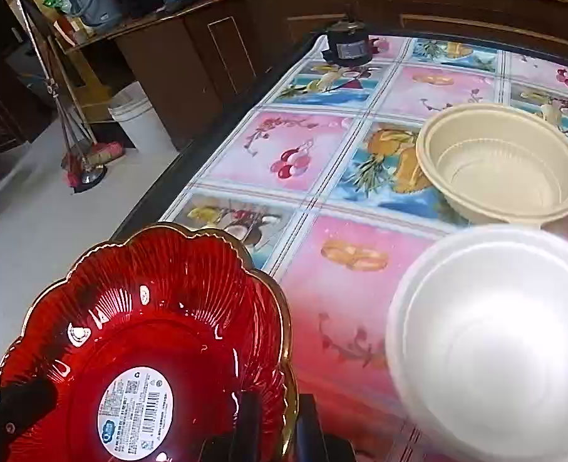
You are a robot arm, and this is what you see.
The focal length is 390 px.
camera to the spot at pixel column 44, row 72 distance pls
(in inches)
68.9
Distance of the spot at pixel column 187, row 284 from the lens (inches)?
6.7
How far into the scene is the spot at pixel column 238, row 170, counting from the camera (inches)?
16.2
